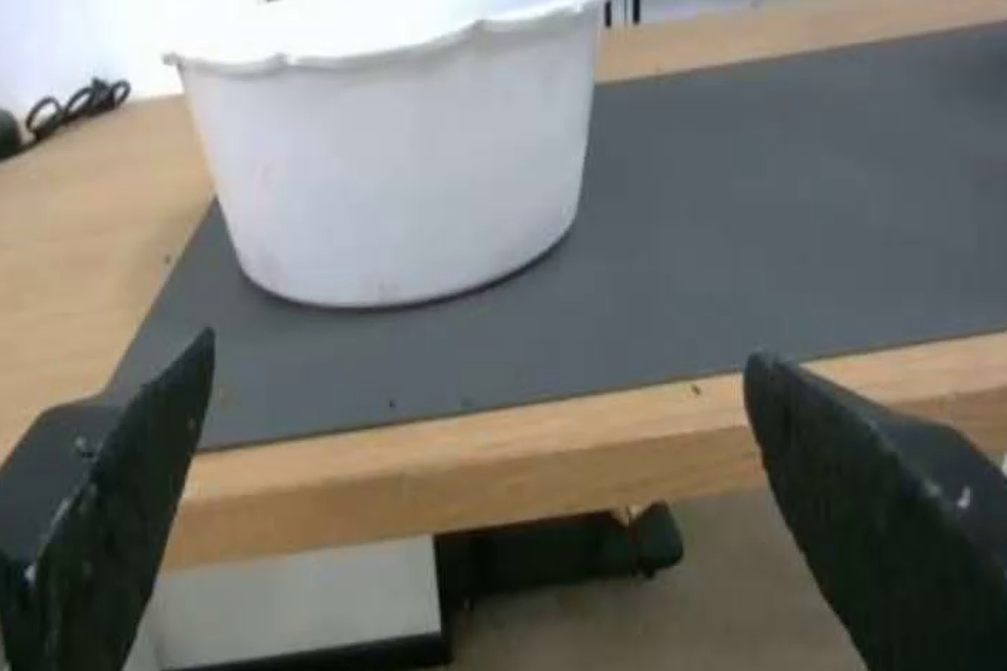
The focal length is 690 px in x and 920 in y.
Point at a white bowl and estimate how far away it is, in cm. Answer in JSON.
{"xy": [393, 121], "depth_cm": 26.9}
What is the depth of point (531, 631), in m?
1.211
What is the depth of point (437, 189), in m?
0.286
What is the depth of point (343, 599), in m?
1.140
